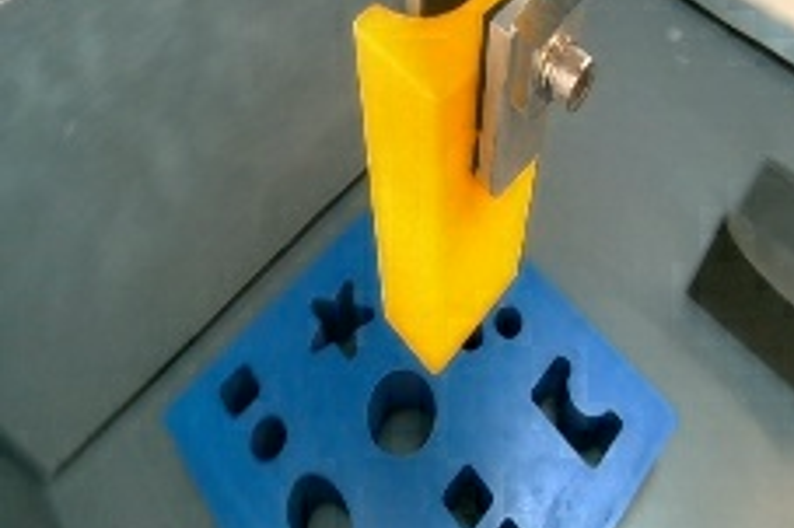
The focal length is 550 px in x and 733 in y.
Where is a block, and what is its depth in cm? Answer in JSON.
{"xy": [449, 250], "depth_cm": 16.2}
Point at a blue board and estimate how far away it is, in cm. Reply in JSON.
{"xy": [543, 435], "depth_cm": 33.1}
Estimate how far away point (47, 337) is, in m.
0.355
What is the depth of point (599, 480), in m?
0.317
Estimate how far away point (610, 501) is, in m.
0.312
